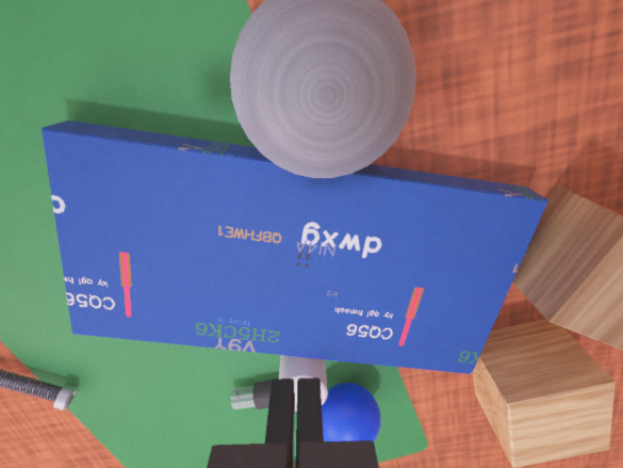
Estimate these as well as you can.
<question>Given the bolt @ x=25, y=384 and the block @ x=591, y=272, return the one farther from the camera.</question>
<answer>the bolt</answer>
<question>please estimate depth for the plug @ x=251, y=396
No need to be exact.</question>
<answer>That's 24 centimeters.</answer>
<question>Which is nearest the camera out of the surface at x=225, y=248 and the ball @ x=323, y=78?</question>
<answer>The ball @ x=323, y=78.</answer>
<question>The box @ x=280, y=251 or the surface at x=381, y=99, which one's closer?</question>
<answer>The surface at x=381, y=99 is the nearer one.</answer>
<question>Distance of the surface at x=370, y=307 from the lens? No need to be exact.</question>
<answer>Depth: 20 centimeters.</answer>
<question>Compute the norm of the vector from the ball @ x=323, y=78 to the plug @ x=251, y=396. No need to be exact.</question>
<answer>Roughly 20 centimeters.</answer>
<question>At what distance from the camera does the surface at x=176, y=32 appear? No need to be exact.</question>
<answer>16 centimeters, roughly.</answer>
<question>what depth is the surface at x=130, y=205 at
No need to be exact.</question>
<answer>That's 17 centimeters.</answer>
